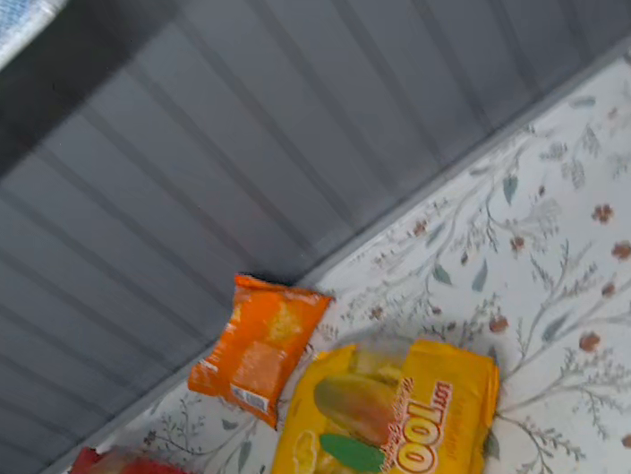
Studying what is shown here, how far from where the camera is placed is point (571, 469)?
1.243 ft

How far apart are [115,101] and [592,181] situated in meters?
0.414

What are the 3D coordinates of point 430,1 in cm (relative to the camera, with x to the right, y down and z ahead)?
(10.3, -19.3, 54.5)

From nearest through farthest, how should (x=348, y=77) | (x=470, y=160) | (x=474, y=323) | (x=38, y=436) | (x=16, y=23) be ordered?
1. (x=16, y=23)
2. (x=474, y=323)
3. (x=348, y=77)
4. (x=470, y=160)
5. (x=38, y=436)

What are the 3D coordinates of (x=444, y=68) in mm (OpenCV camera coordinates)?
(125, -149, 584)

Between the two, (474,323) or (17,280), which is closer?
(474,323)

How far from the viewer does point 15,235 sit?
602 mm

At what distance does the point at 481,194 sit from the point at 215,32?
27.5cm

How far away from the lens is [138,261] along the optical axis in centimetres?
64.4

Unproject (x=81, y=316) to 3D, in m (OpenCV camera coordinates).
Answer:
(-0.255, 0.084, 0.671)

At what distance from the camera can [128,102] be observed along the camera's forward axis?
0.547 m

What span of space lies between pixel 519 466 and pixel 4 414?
2.018 ft

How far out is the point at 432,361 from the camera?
0.439 meters

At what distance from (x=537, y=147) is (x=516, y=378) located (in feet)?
0.729

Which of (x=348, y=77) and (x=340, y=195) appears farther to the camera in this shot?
(x=340, y=195)

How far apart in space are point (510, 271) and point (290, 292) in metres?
0.227

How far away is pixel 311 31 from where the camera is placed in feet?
1.774

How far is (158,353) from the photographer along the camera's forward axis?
72.5 centimetres

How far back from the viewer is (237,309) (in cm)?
61.8

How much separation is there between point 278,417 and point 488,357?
0.695 ft

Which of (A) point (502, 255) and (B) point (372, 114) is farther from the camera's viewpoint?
(B) point (372, 114)

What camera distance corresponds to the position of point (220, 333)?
2.379 feet

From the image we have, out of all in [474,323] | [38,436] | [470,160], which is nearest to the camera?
[474,323]
